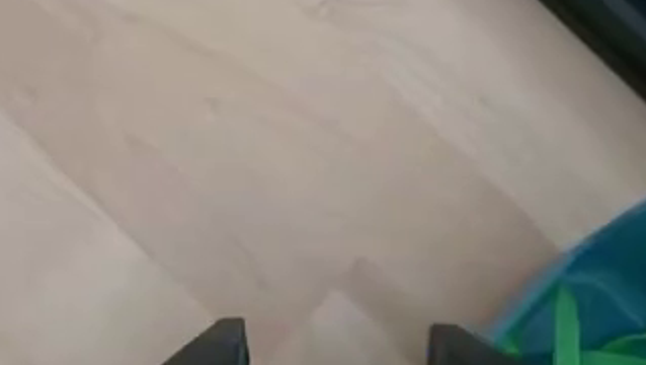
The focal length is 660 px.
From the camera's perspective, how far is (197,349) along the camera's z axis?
3.51 inches

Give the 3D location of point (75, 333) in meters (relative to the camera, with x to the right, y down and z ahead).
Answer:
(-0.073, 0.045, 0.189)

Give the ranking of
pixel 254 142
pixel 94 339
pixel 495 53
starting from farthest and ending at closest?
1. pixel 495 53
2. pixel 254 142
3. pixel 94 339

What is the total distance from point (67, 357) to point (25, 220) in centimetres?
4.4

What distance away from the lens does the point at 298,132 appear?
0.703ft

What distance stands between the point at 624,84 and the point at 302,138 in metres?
0.12

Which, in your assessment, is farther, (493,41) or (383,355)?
(493,41)

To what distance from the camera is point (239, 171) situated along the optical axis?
0.684 feet

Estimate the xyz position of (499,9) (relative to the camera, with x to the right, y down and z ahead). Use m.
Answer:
(0.060, -0.059, 0.237)

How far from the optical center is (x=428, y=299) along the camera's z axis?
0.684ft

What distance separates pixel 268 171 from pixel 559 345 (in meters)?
0.10

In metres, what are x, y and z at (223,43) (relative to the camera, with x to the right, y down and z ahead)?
(-0.033, -0.045, 0.217)

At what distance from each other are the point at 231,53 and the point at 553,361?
0.457 feet

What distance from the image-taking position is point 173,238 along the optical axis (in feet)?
0.66

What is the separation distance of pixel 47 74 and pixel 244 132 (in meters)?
0.06

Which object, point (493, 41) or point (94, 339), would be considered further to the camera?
point (493, 41)

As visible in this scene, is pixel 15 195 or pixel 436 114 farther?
pixel 436 114

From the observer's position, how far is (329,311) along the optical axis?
20.2 centimetres

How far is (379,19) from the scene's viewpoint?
0.23 meters

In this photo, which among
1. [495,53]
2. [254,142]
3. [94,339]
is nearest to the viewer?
[94,339]

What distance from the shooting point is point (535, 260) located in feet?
0.71

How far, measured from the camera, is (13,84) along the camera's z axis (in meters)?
0.20

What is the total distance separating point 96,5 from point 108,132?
0.141 feet
